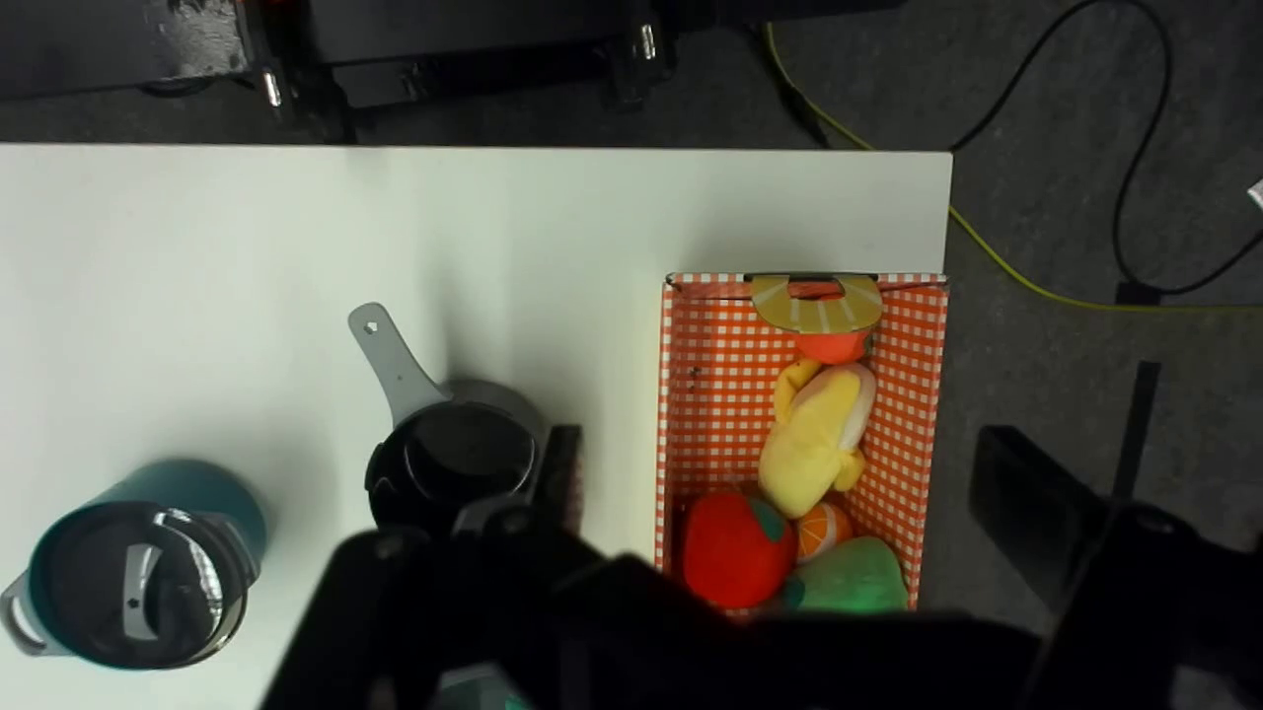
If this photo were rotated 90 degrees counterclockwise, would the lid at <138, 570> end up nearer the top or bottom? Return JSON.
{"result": "bottom"}
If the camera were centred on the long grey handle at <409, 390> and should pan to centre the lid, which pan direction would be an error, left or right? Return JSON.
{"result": "right"}
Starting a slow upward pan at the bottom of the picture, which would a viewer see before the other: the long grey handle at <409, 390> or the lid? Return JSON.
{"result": "the lid"}
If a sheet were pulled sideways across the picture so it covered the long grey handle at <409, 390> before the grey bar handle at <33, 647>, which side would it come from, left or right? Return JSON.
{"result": "right"}
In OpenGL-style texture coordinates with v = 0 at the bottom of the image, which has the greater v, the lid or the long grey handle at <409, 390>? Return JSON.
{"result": "the long grey handle"}
